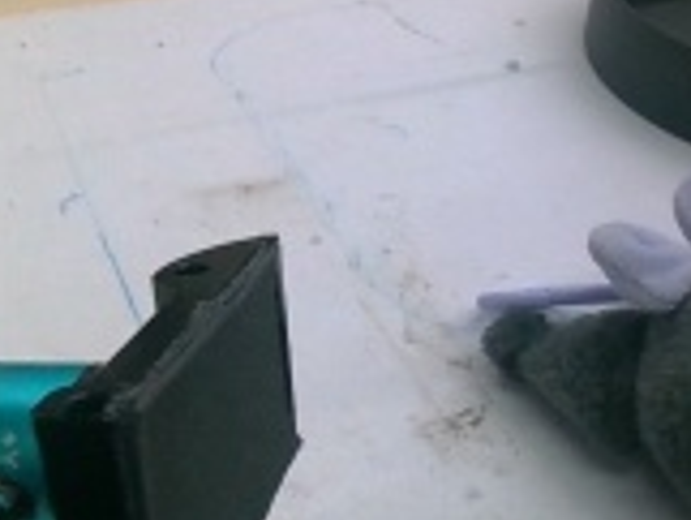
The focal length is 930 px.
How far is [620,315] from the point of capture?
0.606ft

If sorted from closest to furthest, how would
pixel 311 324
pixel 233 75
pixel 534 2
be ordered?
1. pixel 311 324
2. pixel 233 75
3. pixel 534 2

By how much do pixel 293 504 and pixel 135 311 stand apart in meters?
0.068

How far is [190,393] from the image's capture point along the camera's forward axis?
81mm

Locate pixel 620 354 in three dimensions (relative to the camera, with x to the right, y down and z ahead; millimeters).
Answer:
(55, 19, 181)

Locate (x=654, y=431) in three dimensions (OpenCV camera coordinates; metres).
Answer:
(0.058, 0.032, 0.167)

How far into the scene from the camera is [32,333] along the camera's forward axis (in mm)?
226

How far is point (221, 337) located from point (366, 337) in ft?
0.441

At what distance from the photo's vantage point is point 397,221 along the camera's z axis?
25.4 cm

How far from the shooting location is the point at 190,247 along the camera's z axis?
24.8 cm

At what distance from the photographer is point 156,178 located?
27.1cm

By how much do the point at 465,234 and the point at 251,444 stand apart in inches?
6.42

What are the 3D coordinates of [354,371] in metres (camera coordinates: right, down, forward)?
(0.003, 0.025, 0.212)

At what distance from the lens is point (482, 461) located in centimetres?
19.1

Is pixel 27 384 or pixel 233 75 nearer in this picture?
pixel 27 384

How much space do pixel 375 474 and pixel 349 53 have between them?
0.177 meters

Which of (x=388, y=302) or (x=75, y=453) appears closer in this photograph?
(x=75, y=453)

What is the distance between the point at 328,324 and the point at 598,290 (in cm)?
6.4

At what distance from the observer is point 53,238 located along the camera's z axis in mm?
252

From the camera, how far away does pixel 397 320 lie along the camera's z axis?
225 millimetres

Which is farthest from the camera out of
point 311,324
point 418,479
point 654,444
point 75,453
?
point 311,324

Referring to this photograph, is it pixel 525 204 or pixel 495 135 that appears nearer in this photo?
pixel 525 204

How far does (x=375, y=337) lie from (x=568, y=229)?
6.6 cm
